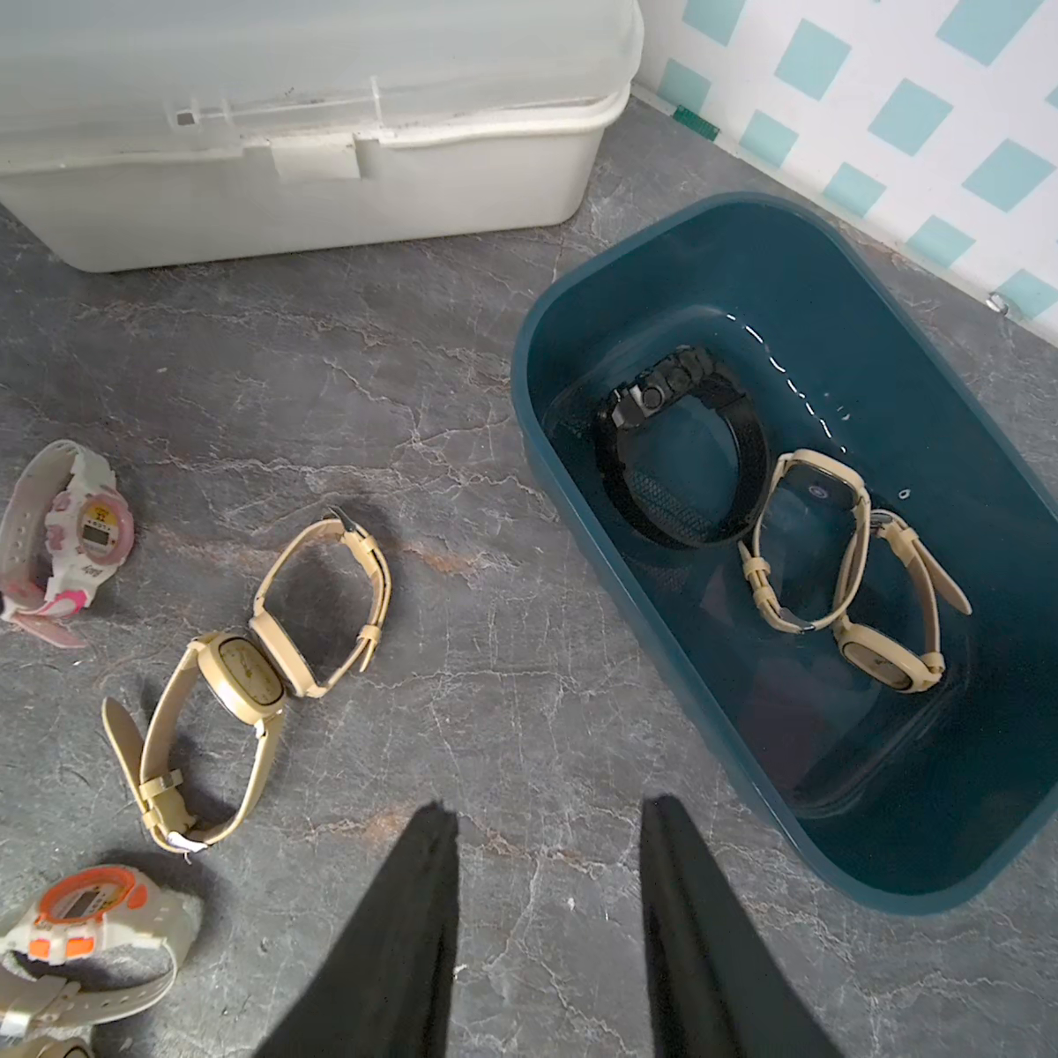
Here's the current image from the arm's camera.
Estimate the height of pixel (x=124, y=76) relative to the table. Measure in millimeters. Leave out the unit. 82
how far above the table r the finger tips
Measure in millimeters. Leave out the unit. 155
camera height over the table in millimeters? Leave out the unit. 260
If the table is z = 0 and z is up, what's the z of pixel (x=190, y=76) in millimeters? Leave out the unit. 81
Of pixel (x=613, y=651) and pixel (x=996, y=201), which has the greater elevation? pixel (x=996, y=201)
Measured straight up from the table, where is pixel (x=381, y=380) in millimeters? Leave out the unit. 0
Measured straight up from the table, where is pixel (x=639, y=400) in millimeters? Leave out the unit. 44
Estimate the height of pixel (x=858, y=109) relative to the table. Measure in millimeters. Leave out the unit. 25
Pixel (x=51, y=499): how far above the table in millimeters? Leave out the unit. 15
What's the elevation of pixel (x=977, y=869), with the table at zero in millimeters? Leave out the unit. 67
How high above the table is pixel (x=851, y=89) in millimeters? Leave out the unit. 31
